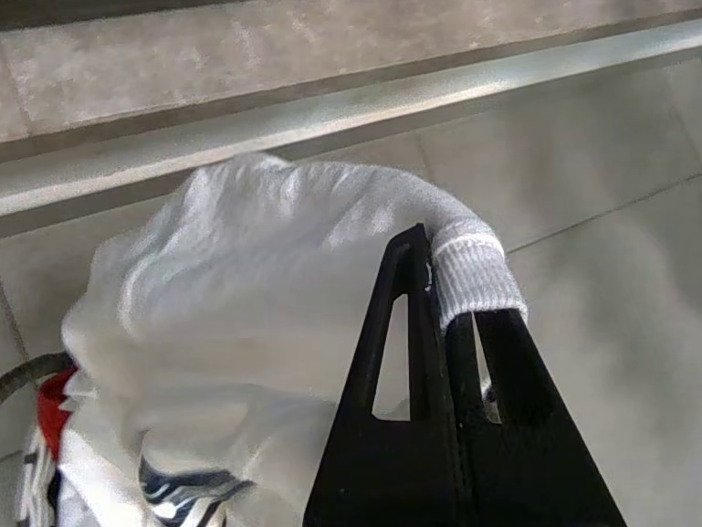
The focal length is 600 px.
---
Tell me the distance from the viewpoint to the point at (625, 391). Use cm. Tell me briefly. Somewhere near 96.6 cm.
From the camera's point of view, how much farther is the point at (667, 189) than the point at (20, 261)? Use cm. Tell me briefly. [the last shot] It's 38.1 cm deeper.
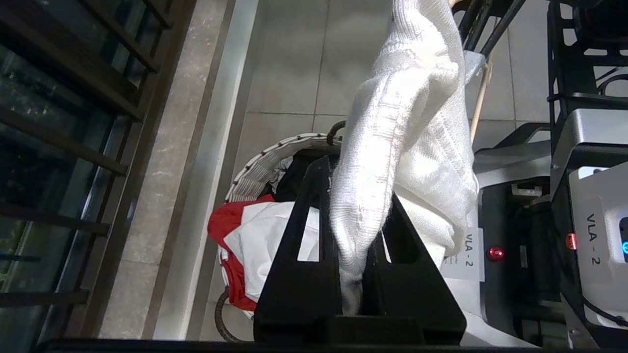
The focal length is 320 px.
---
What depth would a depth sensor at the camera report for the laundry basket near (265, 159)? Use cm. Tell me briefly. It's roughly 63.9 cm from the lens.
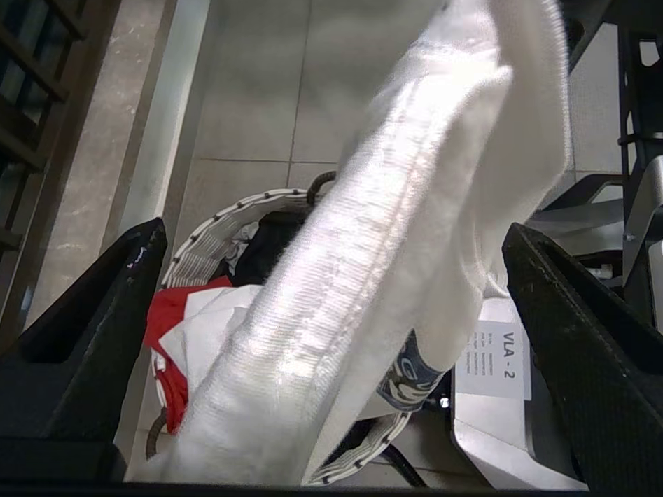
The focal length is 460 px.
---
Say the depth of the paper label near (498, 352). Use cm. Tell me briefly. The paper label near (498, 352) sits about 62.3 cm away.
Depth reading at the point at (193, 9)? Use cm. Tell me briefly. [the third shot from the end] Maybe 54.7 cm.
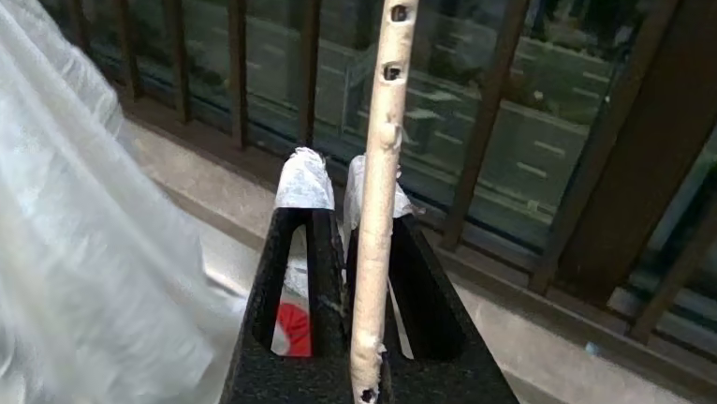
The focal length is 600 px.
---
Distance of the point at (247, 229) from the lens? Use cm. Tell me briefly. I'd estimate 94.7 cm.
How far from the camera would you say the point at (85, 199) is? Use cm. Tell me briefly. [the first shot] Depth: 70.4 cm.
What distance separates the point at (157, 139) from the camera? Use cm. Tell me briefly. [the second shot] About 74.3 cm.
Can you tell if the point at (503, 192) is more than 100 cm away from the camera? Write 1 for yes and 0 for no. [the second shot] 0
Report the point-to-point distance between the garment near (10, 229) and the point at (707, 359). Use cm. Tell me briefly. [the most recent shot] ~78.1 cm
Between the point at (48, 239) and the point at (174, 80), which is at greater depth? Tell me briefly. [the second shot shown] Looks like the point at (174, 80).
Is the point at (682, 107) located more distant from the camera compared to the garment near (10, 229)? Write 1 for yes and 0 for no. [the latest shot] 1
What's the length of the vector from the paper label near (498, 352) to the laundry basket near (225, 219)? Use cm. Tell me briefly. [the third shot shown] Close to 41.1 cm.
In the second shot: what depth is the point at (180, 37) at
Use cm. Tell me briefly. Around 80.1 cm.
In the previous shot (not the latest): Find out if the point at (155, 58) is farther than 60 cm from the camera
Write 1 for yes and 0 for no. 1
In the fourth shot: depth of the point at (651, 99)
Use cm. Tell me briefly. The depth is 64.1 cm.
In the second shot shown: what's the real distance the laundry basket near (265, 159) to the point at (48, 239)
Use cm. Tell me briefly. Estimated: 41.0 cm.
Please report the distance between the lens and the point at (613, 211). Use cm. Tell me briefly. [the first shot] Roughly 103.6 cm.
